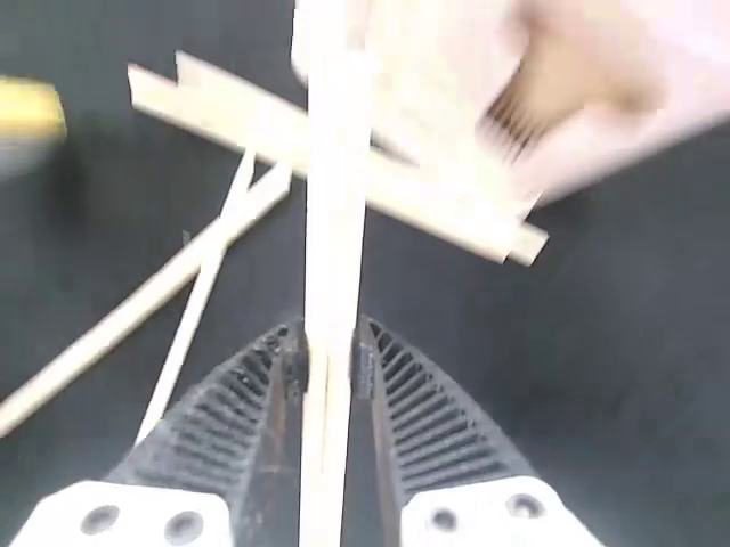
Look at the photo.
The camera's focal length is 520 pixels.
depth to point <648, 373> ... 27.1 centimeters
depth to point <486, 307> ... 26.6 centimeters
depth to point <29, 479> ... 23.1 centimeters
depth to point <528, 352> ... 26.5 centimeters
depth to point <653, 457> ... 26.5 centimeters
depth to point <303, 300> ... 25.0 centimeters
